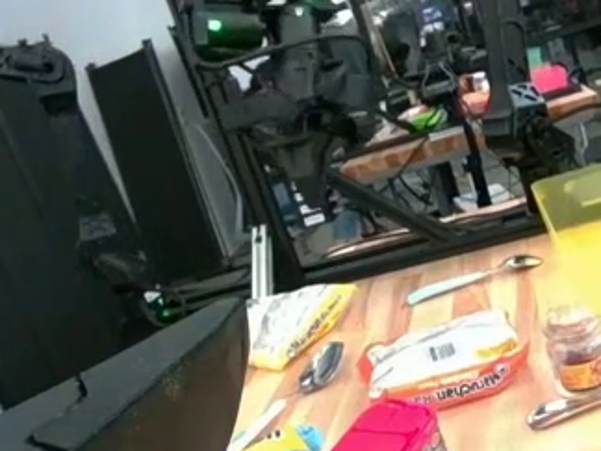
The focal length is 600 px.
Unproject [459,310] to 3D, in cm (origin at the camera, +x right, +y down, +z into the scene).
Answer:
(16.4, 8.8, 60.3)

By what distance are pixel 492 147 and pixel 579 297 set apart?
10.48 inches

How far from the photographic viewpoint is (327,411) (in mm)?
516

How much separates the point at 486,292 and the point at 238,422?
0.28 m

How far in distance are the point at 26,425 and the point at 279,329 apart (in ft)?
2.01

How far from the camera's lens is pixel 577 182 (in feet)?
2.18

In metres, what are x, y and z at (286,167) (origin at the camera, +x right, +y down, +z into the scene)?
(-0.011, -0.057, 0.604)

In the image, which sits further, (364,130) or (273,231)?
(273,231)

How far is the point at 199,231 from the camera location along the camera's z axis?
3862mm

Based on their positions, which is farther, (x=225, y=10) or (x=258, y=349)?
(x=258, y=349)

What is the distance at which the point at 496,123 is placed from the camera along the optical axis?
0.68 metres

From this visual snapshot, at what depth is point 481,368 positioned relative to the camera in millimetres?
445

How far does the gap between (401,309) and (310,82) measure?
0.26 m

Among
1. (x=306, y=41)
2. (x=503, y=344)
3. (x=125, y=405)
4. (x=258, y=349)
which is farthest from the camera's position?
(x=258, y=349)

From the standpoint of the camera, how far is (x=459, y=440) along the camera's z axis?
0.41 metres

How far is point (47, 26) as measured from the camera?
3.83 m

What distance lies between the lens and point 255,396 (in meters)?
0.60

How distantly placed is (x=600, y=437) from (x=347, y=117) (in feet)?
1.26

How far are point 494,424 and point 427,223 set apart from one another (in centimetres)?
39.3

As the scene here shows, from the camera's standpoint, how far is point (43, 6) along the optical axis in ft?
12.51

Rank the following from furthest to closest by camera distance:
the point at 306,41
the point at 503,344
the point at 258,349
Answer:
the point at 258,349
the point at 306,41
the point at 503,344

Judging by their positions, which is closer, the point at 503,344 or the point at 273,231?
the point at 503,344

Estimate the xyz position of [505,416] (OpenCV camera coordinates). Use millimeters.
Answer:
(147, 137, 411)
